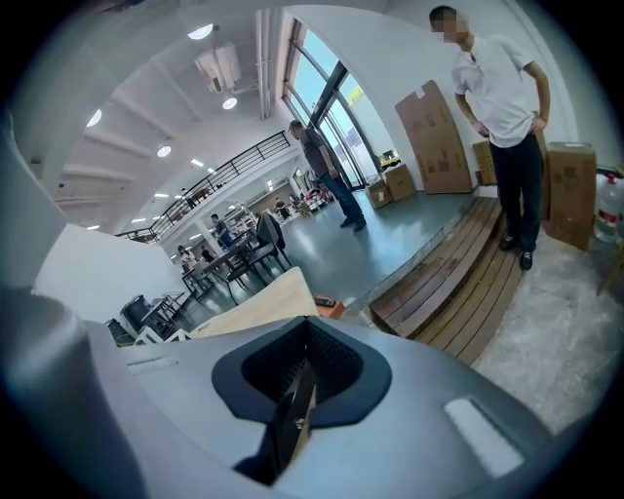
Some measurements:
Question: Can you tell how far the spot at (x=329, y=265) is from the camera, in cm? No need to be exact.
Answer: 151 cm.

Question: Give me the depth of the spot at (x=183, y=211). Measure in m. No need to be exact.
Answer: 4.89 m.

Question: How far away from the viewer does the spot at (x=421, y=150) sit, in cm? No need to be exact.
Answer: 133 cm.

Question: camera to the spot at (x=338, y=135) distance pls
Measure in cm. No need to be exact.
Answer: 313 cm.

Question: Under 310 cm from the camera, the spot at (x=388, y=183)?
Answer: Yes.

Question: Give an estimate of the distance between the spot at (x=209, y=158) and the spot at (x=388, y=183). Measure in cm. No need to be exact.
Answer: 628 cm.

